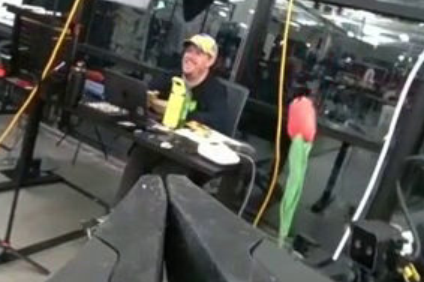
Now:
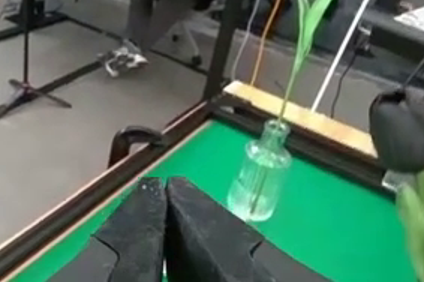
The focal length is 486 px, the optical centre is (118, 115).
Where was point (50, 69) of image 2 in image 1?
[34, 231]
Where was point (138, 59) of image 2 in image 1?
hidden
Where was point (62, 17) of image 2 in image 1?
[56, 178]
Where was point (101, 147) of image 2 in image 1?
out of view
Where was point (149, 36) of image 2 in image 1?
hidden
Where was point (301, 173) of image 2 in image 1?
out of view
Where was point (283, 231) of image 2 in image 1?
out of view
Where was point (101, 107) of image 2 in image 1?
hidden
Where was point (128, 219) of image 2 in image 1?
on the gripper
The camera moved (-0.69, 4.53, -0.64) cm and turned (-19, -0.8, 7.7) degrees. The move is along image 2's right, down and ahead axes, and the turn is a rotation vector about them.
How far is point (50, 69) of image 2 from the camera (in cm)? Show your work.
In image 1: (34, 231)
Lens distortion: small
Without the rotation = (34, 231) rotated by (19, 0.8, -7.7) degrees = (48, 77)
Shift in y = 77 - 69 = 8 px, too small to triangulate
Depth by eye ~ 271.2 cm
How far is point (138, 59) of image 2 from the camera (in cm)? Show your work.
In image 1: hidden, so can't triangulate
Depth by eye ~ 268.0 cm
